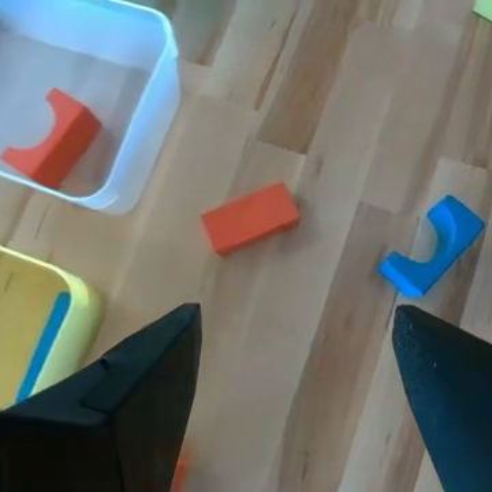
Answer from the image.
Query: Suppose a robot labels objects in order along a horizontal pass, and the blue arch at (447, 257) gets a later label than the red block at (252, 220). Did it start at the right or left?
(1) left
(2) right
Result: (1)
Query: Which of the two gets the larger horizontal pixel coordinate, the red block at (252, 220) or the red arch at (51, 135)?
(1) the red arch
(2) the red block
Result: (2)
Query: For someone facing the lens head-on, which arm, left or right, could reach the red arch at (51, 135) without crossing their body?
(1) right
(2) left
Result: (1)
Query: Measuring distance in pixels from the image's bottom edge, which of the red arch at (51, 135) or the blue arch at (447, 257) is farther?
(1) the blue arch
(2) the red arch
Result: (2)
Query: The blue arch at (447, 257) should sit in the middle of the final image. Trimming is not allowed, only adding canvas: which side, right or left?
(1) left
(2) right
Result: (2)
